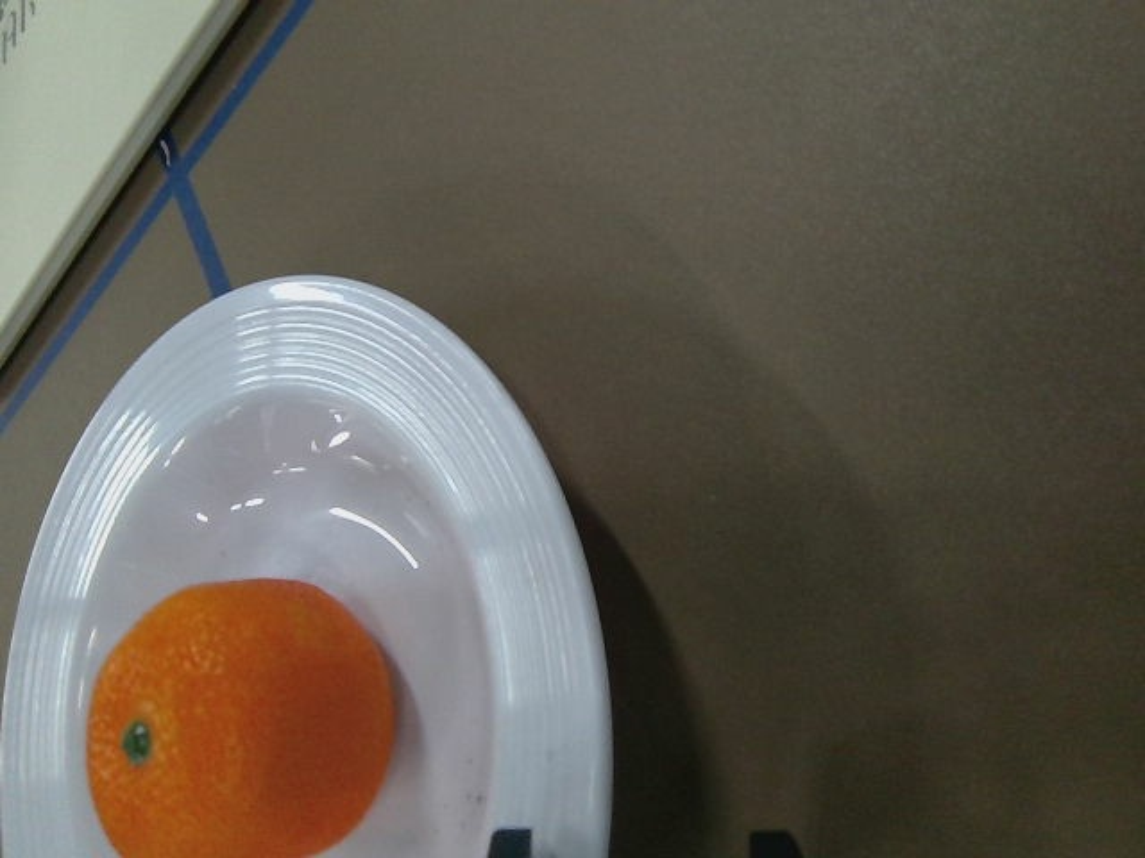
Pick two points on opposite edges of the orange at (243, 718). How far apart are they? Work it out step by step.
True span ~ 6.6 cm
Opposite edges: (88, 718), (392, 718)
Apparent span = 392 - 88 = 304 px
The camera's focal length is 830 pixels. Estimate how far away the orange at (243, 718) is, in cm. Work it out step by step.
Distance from the camera = focal length * true span / apparent span = 830 * 6.6 / 304 = 18.0 cm
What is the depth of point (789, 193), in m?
0.183
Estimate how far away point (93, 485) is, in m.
0.255
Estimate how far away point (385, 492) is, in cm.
21.4
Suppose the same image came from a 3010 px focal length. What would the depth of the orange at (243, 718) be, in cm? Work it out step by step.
Distance from the camera = focal length * true span / apparent span = 3010 * 6.6 / 304 = 65.3 cm
